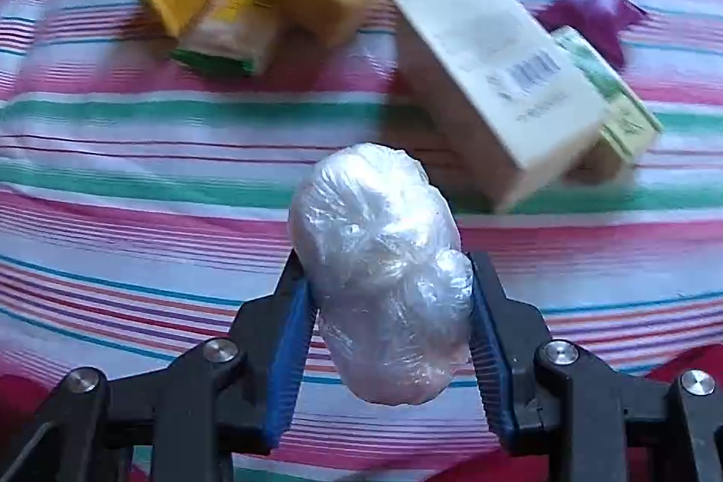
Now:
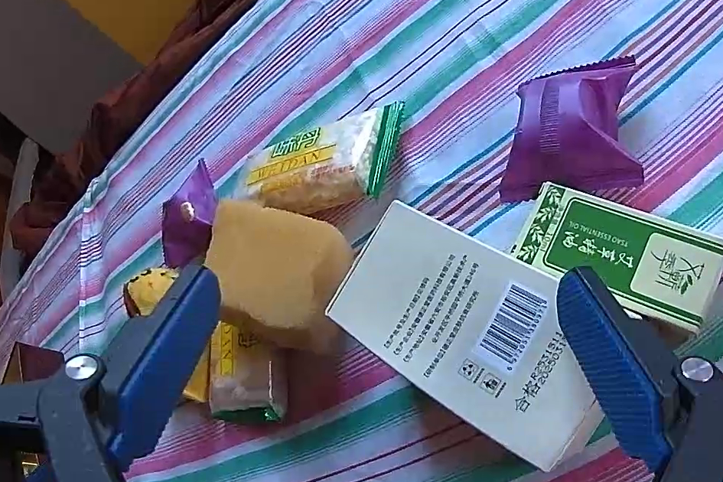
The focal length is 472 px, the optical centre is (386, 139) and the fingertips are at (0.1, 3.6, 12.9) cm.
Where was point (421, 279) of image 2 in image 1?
[480, 13]
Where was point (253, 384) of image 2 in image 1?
[246, 39]
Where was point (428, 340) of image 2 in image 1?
[469, 50]
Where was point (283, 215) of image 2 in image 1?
out of view
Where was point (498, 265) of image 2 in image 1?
[536, 35]
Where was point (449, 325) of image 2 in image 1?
[487, 49]
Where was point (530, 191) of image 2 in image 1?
[554, 29]
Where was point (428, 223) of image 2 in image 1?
out of view
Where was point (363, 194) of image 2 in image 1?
out of view
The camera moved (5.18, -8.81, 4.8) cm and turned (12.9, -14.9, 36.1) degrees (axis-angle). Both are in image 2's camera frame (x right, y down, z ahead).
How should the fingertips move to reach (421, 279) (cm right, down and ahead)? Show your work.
In image 1: (480, 13)
Lens distortion: small
Without the rotation = (480, 13) rotated by (-12.9, 14.9, -36.1) degrees = (537, 42)
Parallax in y = 42 - 279 = -237 px
Pixels from centre = 42 - 139 = -97 px
Depth = (focal length * move down - pixels from centre * move ahead) / parallax = (472 * (-8.81) - (-97) * 4.8) / (-237) = (-4158.32 - (-465.6)) / (-237) = -3692.72 / (-237) = 15.6 cm
Right of the camera ≈ 1.2 cm
Down from the camera ≈ 4.8 cm
From the fingertips = (right, down, depth) - fingertips = (1.2, 4.8, 15.6) - (0.1, 3.6, 12.9) = (1.1, 1.2, 2.7) cm
Between the fingers? no
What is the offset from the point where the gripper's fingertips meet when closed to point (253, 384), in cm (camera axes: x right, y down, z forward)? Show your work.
In image 1: (246, 39)
Lens distortion: too large to triangulate
Depth ≈ 20.3 cm
Right of the camera ≈ -6.6 cm
Down from the camera ≈ 12.0 cm
From the fingertips = (right, down, depth) - fingertips = (-6.6, 12.0, 20.3) - (0.1, 3.6, 12.9) = (-6.7, 8.4, 7.4) cm
Between the fingers? no
